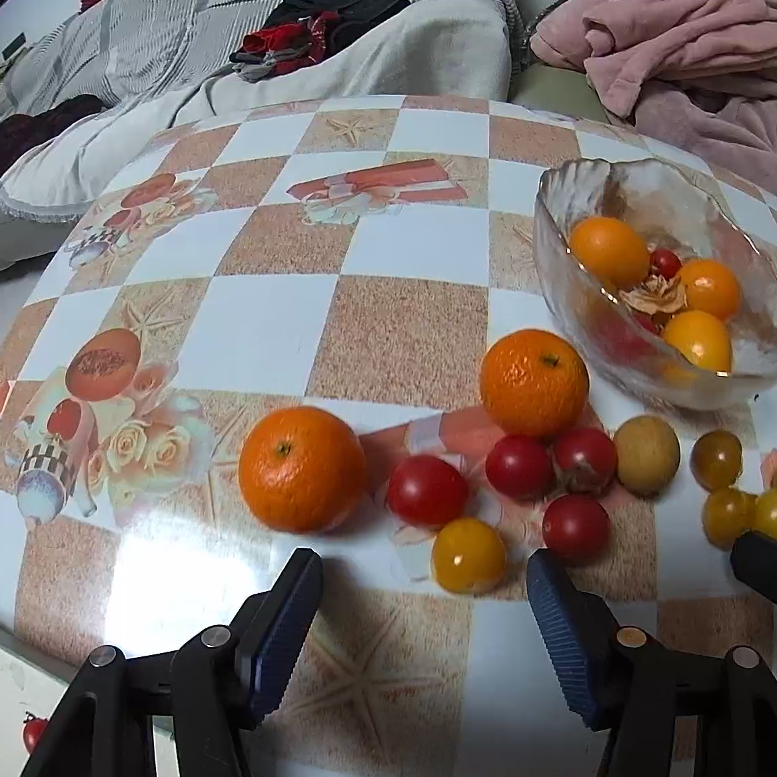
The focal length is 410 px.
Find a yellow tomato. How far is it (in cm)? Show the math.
Location: (469, 554)
Edges: (430, 556), (507, 556)
Size in the image = 507 - 430 = 77 px
Physical size ~ 2.2 cm
Depth = focal length * physical size / size in the image = 410 * 2.2 / 77 = 11.7 cm
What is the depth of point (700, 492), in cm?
13.5
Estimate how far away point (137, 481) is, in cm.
13.2
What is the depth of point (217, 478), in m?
0.134
